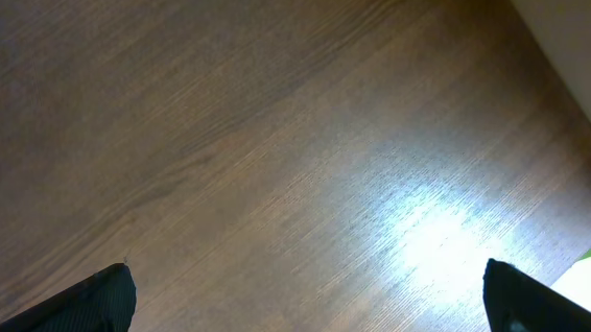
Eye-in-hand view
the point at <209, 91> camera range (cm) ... 33.9
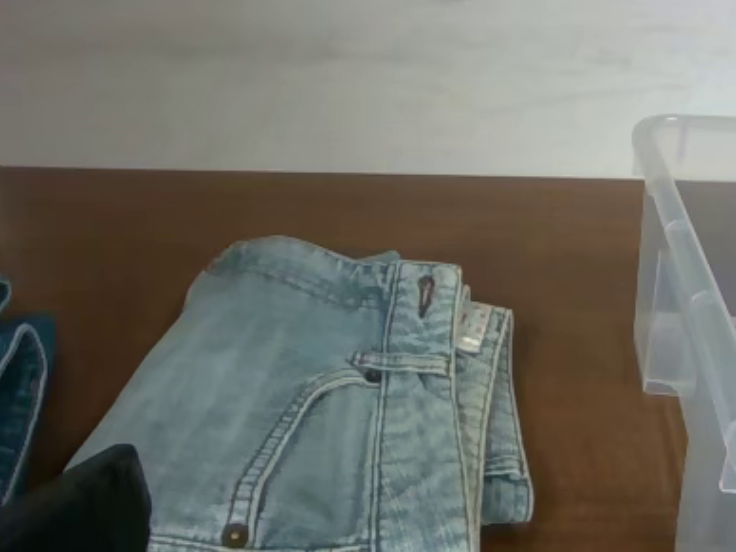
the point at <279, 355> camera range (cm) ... 33.6
